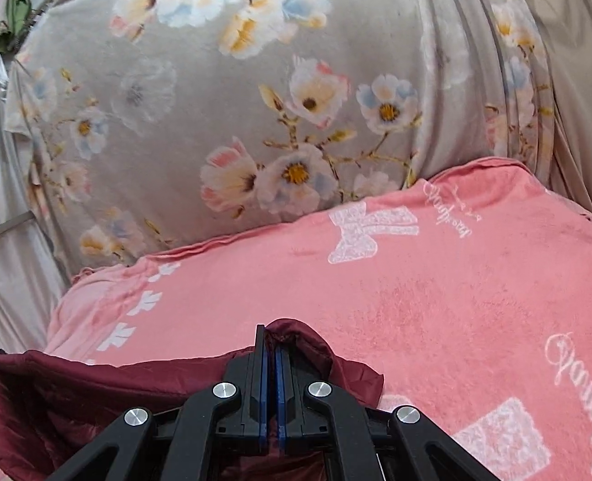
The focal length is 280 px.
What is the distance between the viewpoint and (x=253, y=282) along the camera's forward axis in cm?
60.8

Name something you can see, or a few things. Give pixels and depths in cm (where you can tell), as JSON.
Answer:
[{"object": "pink blanket", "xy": [453, 305], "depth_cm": 34.3}, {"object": "grey floral curtain", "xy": [270, 94], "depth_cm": 62.9}, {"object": "jacket", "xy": [101, 387]}]

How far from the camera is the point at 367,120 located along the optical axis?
675 mm

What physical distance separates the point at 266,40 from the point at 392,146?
421 millimetres

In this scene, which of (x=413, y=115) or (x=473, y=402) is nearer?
(x=473, y=402)

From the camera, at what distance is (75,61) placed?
1.713 ft

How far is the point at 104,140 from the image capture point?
653 mm

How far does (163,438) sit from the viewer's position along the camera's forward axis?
0.185ft

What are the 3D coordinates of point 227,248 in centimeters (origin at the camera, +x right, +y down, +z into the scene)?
(-19.7, 2.1, 80.5)

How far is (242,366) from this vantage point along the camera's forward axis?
90mm

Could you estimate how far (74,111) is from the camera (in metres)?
0.600

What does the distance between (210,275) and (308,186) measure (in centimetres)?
35.6

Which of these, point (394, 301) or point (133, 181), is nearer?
point (394, 301)

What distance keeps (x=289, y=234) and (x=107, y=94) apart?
65.9 cm

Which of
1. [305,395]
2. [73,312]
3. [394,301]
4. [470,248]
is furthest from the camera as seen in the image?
[73,312]

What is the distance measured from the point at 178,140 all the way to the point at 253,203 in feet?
0.887

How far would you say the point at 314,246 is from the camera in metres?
0.664

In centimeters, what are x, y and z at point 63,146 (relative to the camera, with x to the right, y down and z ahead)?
(-74.2, -33.2, 65.1)
